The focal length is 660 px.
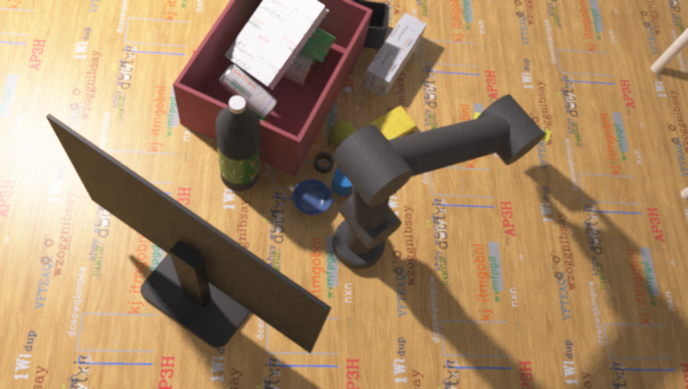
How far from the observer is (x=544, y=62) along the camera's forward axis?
176.9 cm

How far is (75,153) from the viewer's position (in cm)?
109.7

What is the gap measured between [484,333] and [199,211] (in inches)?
27.09

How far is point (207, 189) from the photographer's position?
149.4cm

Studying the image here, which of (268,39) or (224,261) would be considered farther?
(268,39)

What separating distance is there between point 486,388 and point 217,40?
979mm

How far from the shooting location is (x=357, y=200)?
45.26 inches

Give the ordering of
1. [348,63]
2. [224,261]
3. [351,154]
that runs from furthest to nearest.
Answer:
[348,63]
[224,261]
[351,154]

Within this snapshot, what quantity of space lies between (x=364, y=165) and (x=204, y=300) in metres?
0.52

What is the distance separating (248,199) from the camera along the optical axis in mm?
1496

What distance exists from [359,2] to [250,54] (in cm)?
35.1

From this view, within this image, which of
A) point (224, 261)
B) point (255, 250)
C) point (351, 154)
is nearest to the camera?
point (351, 154)

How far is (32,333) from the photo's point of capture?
131.8cm

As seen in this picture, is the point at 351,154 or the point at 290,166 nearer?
the point at 351,154

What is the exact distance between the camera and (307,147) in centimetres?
153.1

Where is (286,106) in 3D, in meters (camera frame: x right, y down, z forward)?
(-0.140, -0.215, 1.606)

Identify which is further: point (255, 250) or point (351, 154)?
point (255, 250)

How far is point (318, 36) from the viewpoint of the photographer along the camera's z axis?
1.56 meters

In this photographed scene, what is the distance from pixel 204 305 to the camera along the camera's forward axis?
1.36m

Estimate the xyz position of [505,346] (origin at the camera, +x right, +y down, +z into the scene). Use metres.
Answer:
(0.352, 0.332, 1.434)

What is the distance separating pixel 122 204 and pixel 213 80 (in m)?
0.52

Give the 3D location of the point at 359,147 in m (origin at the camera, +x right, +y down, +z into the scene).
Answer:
(0.024, -0.072, 1.009)

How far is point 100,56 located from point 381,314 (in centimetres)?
91.9
